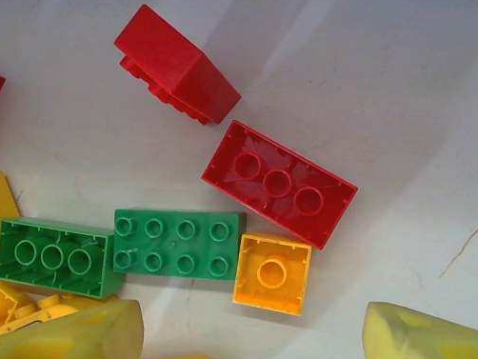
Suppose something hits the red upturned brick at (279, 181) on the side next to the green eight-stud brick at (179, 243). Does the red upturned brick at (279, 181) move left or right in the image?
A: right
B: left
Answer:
A: right
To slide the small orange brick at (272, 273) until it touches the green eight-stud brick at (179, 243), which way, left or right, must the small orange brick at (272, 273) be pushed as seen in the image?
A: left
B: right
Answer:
A: left
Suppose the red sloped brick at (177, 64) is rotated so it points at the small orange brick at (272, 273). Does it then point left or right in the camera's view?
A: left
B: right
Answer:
B: right
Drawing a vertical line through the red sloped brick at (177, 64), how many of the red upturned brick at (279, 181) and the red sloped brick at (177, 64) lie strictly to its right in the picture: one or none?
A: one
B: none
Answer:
A: one
